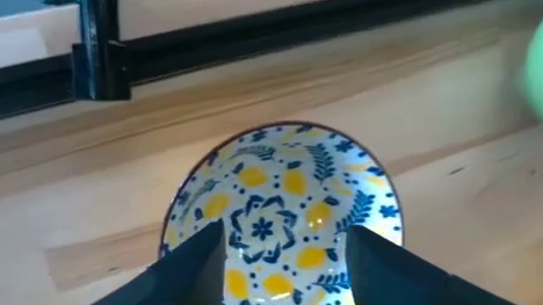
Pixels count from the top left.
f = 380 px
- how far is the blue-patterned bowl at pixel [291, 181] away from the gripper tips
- 0.106m.
